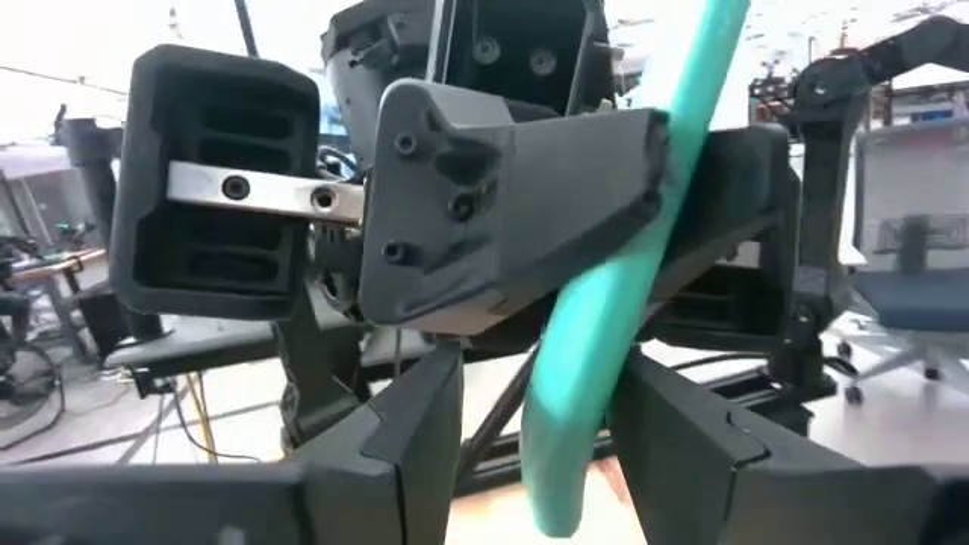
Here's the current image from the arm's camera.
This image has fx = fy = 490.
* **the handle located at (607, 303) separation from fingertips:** 36 mm
